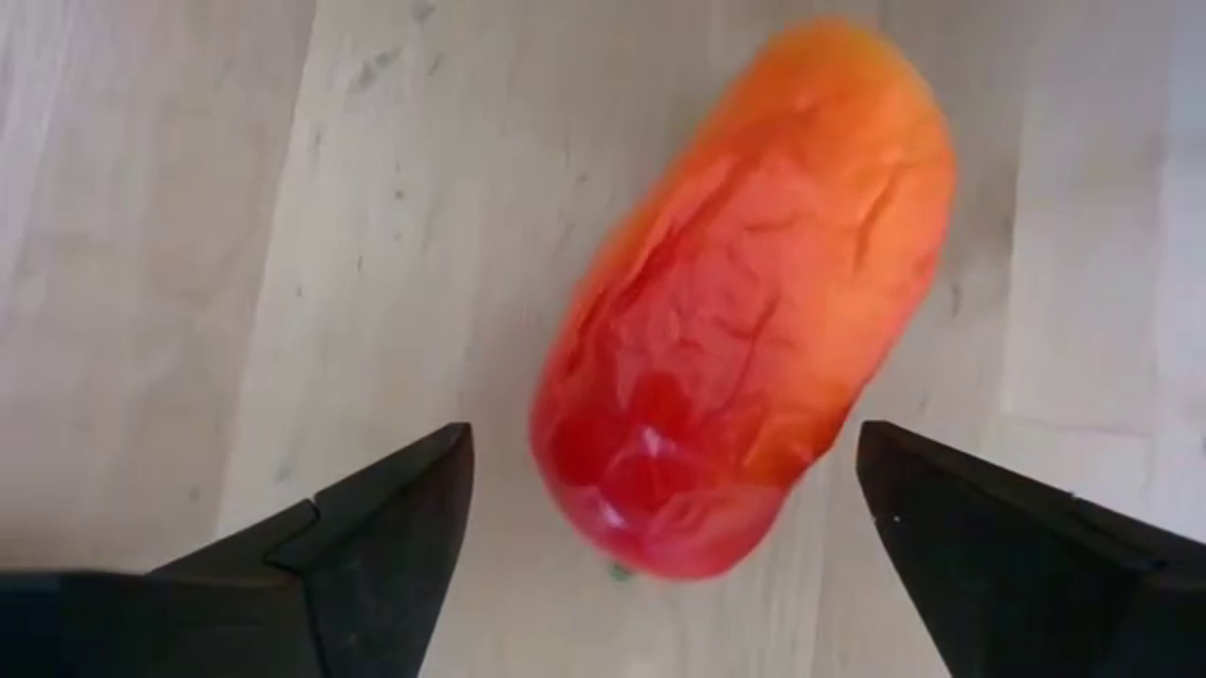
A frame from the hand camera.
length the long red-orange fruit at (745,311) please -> 4 inches
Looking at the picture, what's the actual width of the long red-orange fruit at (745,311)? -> 2 inches
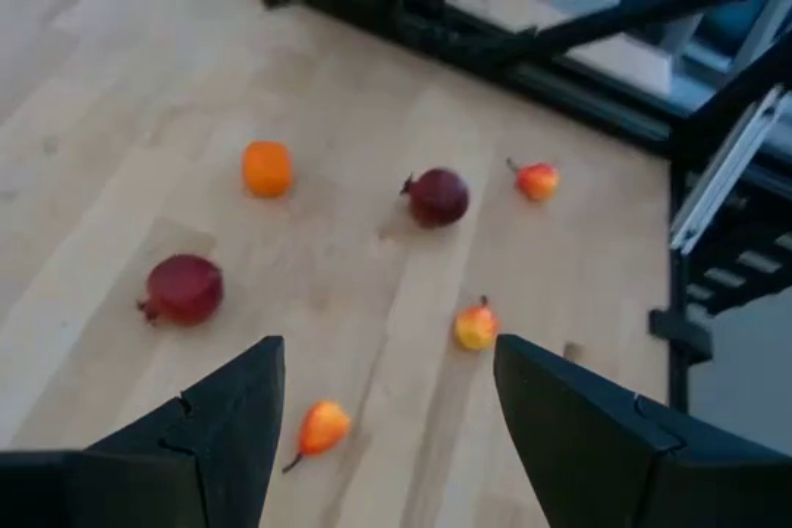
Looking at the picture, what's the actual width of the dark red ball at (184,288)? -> 2 inches
